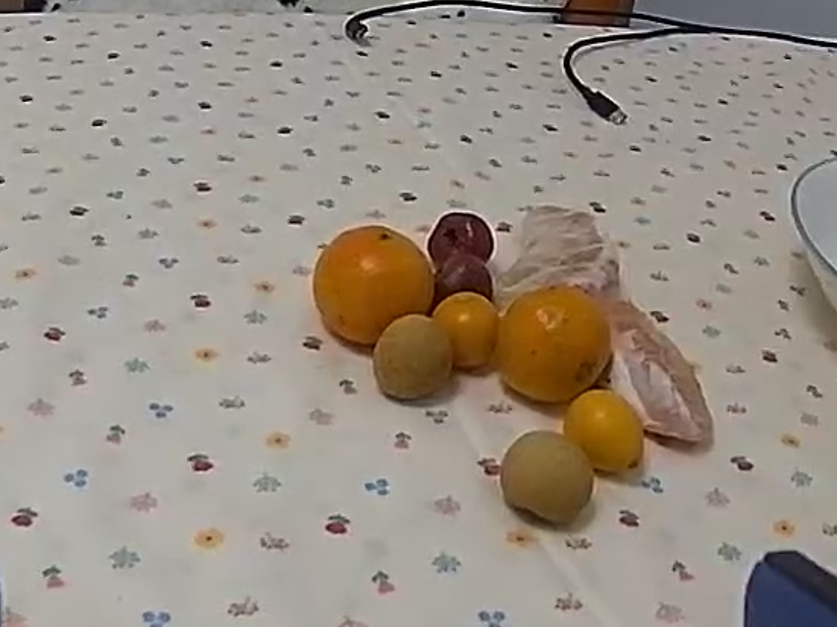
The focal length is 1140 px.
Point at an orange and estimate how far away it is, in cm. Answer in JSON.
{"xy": [369, 275], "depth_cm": 38.2}
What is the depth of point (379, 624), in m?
0.290
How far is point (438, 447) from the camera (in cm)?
35.6
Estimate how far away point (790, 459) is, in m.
0.370
